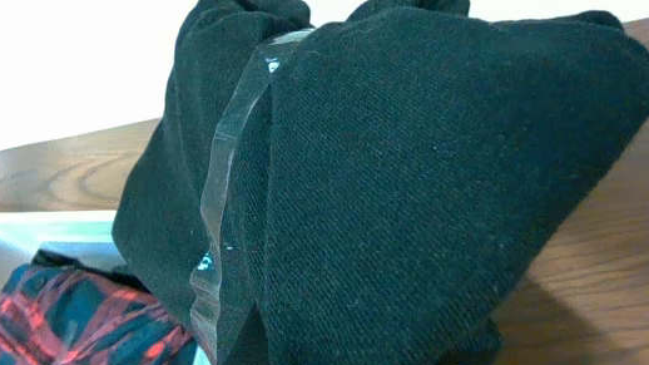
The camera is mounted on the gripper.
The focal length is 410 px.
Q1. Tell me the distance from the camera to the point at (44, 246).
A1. 45 centimetres

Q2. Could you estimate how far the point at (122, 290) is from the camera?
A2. 35 centimetres

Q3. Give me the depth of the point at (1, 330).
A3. 36 centimetres

